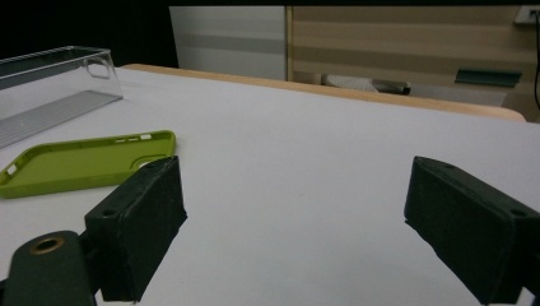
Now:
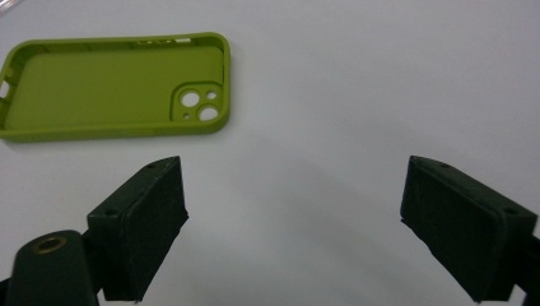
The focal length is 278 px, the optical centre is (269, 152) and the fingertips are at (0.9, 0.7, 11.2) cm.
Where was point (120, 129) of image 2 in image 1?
[91, 179]
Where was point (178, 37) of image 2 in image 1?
[143, 134]
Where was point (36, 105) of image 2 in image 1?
[32, 176]
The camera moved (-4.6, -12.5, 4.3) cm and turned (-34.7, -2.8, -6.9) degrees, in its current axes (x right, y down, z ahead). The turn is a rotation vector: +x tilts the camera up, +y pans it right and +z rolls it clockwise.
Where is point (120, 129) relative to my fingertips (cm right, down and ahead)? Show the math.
Match in image 1: (91, 179)
Lens distortion: small
With the camera's turn undone = (91, 179) rotated by (34.7, 2.8, 6.9) degrees = (92, -26)
Parallax in y = -26 - 129 = -155 px
Pixels from centre = -26 - 152 = -178 px
Depth = (focal length * move down - pixels from centre * move ahead) / parallax = (278 * (-12.5) - (-178) * 4.3) / (-155) = (-3475 - (-765.4)) / (-155) = -2709.6 / (-155) = 17.5 cm
Right of the camera = (x - centre x) * depth / focal length = (120 - 269) * 17.5 / 278 = -9.4 cm
Down from the camera = (y - centre y) * depth / focal length = (129 - 152) * 17.5 / 278 = -1.4 cm
Offset = (right, down, depth) - fingertips = (-9.4, -1.4, 17.5) - (0.9, 0.7, 11.2) = (-10.3, -2.1, 6.3) cm
Would the fingertips close on that exact spot? no
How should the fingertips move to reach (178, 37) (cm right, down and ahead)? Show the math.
Match in image 1: (143, 134)
Lens distortion: small
With the camera's turn undone = (143, 134) rotated by (34.7, 2.8, 6.9) degrees = (141, -86)
Parallax in y = -86 - 37 = -123 px
Pixels from centre = -86 - 152 = -238 px
Depth = (focal length * move down - pixels from centre * move ahead) / parallax = (278 * (-12.5) - (-238) * 4.3) / (-123) = (-3475 - (-1023.4)) / (-123) = -2451.6 / (-123) = 19.9 cm
Right of the camera = (x - centre x) * depth / focal length = (178 - 269) * 19.9 / 278 = -6.5 cm
Down from the camera = (y - centre y) * depth / focal length = (37 - 152) * 19.9 / 278 = -8.2 cm
Offset = (right, down, depth) - fingertips = (-6.5, -8.2, 19.9) - (0.9, 0.7, 11.2) = (-7.4, -8.9, 8.7) cm
Would the fingertips close on that exact spot? no
